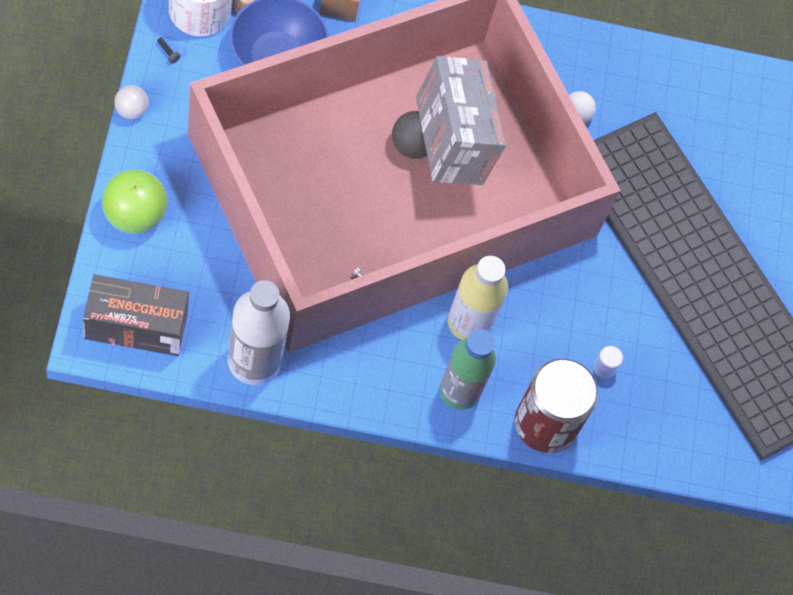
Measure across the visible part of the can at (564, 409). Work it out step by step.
Actual size ~ 7.2 cm
Endpoints: (526, 390), (586, 421)
Apparent size = sqrt((586 - 526)**2 + (421 - 390)**2) = 68 px
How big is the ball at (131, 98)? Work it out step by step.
Actual size ~ 3.9 cm
Endpoints: (131, 85), (131, 118)
Apparent size = 118 - 85 = 33 px
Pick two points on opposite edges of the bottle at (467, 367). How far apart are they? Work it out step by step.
Actual size ~ 4.6 cm
Endpoints: (450, 360), (489, 377)
Apparent size = sqrt((489 - 450)**2 + (377 - 360)**2) = 43 px
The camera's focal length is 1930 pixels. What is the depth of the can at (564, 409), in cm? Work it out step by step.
Depth = focal length * actual size / apparent size = 1930 * 7.2 / 68 = 204.4 cm
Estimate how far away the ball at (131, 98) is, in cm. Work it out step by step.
Depth = focal length * actual size / apparent size = 1930 * 3.9 / 33 = 228.1 cm
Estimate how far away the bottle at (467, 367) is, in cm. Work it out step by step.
Depth = focal length * actual size / apparent size = 1930 * 4.6 / 43 = 206.5 cm
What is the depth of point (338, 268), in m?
2.223
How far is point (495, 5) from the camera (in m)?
2.295
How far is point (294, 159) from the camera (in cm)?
227.3
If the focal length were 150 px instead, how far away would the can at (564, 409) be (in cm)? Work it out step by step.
Depth = focal length * actual size / apparent size = 150 * 7.2 / 68 = 15.9 cm
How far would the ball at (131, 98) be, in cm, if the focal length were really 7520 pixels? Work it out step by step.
Depth = focal length * actual size / apparent size = 7520 * 3.9 / 33 = 888.7 cm
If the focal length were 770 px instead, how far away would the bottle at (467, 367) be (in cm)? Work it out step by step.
Depth = focal length * actual size / apparent size = 770 * 4.6 / 43 = 82.4 cm
